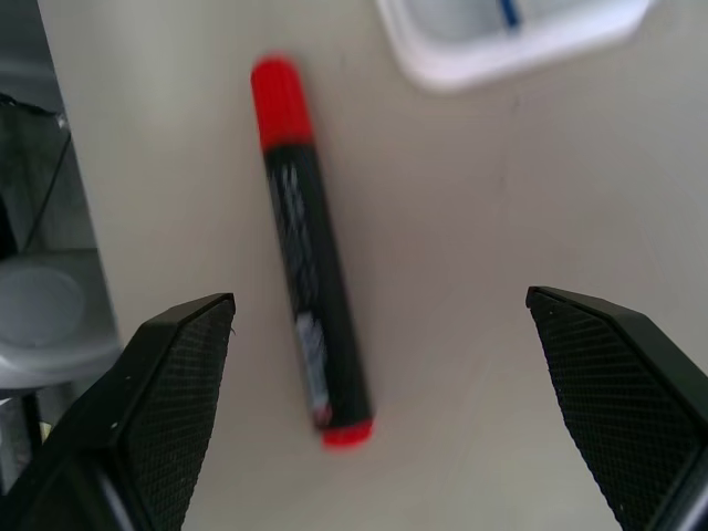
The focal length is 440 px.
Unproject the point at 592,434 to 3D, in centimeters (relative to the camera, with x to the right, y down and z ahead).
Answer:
(4.4, 3.0, 7.7)

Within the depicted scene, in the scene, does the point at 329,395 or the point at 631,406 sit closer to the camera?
the point at 631,406

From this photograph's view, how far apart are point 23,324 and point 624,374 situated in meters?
0.37

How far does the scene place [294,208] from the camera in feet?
0.52

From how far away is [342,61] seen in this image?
0.562 feet

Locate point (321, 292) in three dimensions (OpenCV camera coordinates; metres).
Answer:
(-0.010, 0.010, 0.156)

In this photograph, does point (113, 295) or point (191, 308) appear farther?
point (113, 295)

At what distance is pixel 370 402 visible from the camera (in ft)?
0.51

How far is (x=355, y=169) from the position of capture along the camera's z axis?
6.54 inches

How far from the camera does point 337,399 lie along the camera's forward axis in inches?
5.93

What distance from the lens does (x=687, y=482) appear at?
0.197ft

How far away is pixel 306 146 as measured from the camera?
0.16 metres

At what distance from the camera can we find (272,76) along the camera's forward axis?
0.17 m

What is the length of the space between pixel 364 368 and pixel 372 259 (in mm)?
40

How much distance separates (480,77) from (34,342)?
1.108 feet

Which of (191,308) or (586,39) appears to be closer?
(191,308)

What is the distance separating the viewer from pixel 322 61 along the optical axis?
17.3cm

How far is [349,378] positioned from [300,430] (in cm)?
2.7

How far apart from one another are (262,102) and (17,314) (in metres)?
0.27

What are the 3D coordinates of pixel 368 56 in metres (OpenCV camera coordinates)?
(0.008, -0.081, 0.169)

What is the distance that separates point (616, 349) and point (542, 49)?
0.415ft
